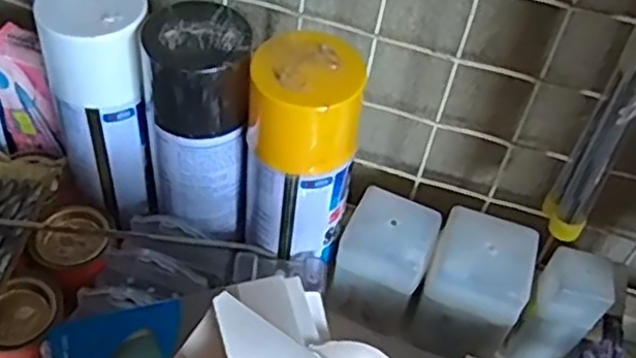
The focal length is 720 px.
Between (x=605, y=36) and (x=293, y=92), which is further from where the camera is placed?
(x=605, y=36)

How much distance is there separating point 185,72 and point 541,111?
0.24 meters

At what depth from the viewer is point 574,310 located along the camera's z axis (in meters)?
0.46

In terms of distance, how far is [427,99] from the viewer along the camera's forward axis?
0.51 meters

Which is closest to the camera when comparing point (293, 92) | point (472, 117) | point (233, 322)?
point (233, 322)

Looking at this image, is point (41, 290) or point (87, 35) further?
point (41, 290)

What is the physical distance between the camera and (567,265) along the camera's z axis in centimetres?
45.7

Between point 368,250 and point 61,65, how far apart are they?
0.716 feet

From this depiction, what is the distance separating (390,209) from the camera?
0.47 metres

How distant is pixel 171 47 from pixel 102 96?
63 millimetres

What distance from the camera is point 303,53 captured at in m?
0.40

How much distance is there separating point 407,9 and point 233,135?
0.14m

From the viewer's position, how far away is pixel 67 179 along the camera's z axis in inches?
19.72

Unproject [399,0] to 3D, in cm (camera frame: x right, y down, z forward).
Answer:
(5.1, -11.2, 46.0)

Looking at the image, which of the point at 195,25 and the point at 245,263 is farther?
the point at 245,263

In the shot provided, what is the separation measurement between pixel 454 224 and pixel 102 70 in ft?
0.79

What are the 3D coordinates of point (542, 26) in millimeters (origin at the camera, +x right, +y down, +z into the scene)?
(136, -93, 446)

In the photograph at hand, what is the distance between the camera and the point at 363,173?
536mm

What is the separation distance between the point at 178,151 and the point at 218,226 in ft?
0.25

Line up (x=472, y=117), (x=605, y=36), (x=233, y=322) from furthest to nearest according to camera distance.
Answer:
(x=472, y=117), (x=605, y=36), (x=233, y=322)

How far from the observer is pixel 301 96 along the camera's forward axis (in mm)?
383

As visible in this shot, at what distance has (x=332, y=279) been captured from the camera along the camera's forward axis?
1.638ft

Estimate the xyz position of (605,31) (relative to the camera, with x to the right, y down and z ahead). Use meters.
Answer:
(0.170, -0.087, 0.436)
